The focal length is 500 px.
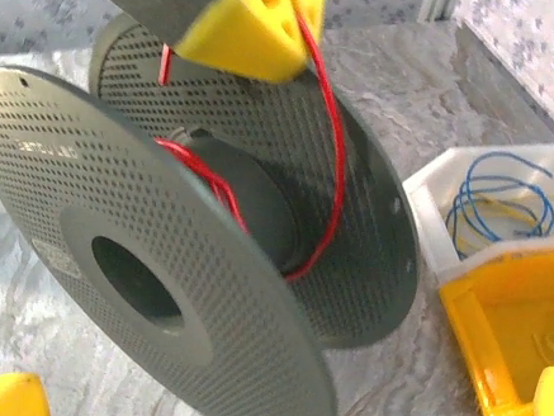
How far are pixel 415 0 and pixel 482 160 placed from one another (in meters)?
0.459

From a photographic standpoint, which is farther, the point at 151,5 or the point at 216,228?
the point at 151,5

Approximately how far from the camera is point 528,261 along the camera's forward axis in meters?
0.395

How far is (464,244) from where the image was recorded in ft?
1.557

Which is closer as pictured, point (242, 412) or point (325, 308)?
point (242, 412)

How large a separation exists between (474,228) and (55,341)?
0.386 m

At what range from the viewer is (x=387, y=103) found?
2.095 ft

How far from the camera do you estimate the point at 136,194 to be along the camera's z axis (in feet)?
0.487

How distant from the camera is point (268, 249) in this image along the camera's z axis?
20.9 cm

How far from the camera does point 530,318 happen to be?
443 millimetres

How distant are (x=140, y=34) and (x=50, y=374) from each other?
301 mm

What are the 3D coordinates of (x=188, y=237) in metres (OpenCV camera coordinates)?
(-0.026, 0.009, 0.144)

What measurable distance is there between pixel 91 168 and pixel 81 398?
28.9 centimetres

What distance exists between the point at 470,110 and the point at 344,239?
51.2 centimetres

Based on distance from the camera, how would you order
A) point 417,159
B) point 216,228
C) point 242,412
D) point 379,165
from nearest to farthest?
point 216,228 < point 379,165 < point 242,412 < point 417,159

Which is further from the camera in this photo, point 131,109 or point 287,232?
point 131,109

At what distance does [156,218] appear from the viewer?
0.149 m

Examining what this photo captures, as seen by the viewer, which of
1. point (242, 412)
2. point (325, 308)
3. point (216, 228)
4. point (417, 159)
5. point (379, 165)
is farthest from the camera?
point (417, 159)

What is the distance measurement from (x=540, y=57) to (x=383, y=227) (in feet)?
1.950

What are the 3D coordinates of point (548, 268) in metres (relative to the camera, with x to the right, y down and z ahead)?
(0.226, 0.050, 0.406)

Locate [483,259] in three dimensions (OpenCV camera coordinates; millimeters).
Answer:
(172, 43, 407)

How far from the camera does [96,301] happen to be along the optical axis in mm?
228

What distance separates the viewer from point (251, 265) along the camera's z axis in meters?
0.133
